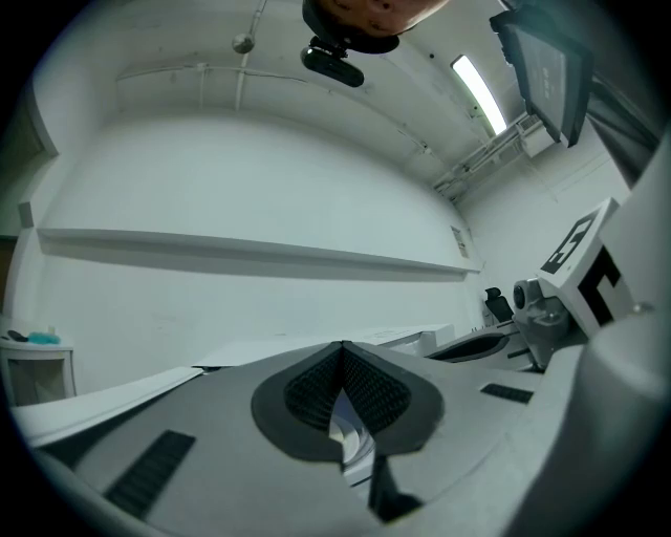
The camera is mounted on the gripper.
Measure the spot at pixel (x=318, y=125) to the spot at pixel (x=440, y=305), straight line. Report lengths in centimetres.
About 236.4 centimetres.

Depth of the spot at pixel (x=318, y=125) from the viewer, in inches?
54.1 inches.

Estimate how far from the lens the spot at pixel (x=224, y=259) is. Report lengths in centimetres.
The depth is 76.3 centimetres.

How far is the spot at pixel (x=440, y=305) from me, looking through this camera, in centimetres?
150.6 centimetres, roughly.

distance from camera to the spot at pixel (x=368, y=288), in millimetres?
Its depth is about 1138 millimetres.

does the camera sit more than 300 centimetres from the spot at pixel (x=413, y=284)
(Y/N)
N.

